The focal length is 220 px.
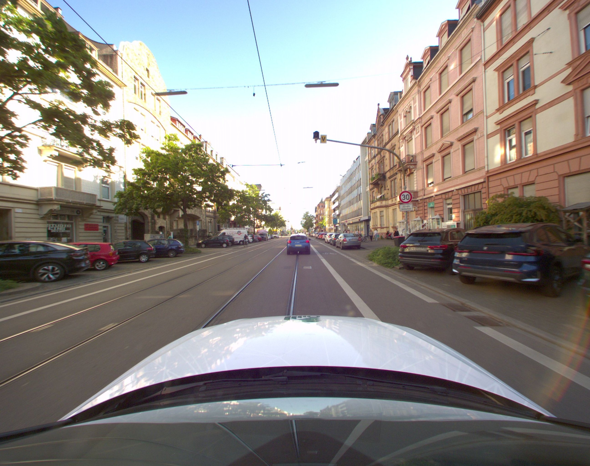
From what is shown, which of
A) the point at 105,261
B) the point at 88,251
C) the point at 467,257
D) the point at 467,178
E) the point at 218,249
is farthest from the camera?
the point at 218,249

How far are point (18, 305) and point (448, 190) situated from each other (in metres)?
23.9

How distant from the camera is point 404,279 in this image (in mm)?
7414

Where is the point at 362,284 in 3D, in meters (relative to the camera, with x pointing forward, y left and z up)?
(6.74, -1.95, -1.58)

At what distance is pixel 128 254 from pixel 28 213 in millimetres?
7273

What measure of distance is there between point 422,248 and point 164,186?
2121cm

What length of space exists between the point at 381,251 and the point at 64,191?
70.1 feet

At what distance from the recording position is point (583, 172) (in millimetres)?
9859

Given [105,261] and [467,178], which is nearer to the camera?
[105,261]

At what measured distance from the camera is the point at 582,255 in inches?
136

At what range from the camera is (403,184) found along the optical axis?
26197mm

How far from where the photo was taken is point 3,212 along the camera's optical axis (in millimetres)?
13586

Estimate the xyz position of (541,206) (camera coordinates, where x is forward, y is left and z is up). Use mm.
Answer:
(10324, -11338, 1187)

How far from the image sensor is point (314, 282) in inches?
272

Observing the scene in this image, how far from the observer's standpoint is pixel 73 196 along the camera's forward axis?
1601cm

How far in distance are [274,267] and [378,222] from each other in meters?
25.3

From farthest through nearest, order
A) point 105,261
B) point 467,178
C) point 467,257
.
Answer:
point 467,178
point 105,261
point 467,257

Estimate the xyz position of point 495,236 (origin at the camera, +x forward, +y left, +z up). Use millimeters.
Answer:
(5223, -4649, -116)

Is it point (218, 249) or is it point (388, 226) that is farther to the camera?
point (388, 226)

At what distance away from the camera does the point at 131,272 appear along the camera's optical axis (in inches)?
437

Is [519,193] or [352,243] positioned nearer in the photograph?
[519,193]

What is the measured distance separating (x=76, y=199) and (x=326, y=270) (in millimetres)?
19377

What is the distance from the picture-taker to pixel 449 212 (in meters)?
19.1
